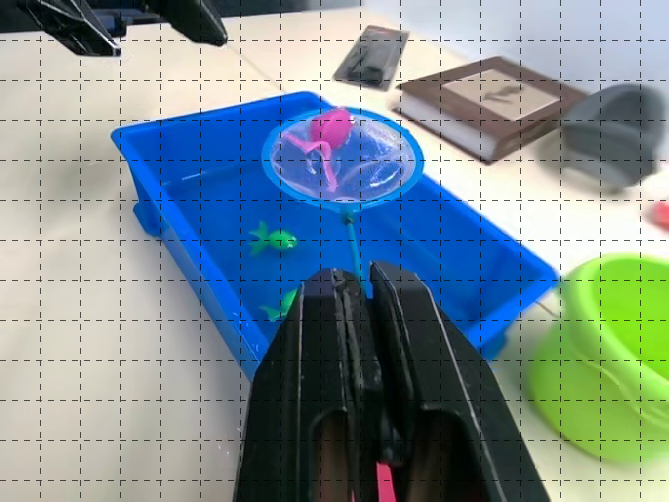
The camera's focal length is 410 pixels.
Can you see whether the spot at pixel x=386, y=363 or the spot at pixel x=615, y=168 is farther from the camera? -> The spot at pixel x=615, y=168.
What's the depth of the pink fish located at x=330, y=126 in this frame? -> 19.1 cm.
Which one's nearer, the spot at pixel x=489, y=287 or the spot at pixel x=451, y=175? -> The spot at pixel x=489, y=287.
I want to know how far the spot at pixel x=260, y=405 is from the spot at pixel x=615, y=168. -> 50.4 cm.
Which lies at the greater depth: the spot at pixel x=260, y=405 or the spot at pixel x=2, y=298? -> The spot at pixel x=2, y=298.
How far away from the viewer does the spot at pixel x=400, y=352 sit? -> 6.3 cm.
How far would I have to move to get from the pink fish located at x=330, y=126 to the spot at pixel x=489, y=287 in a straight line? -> 16.2 cm.
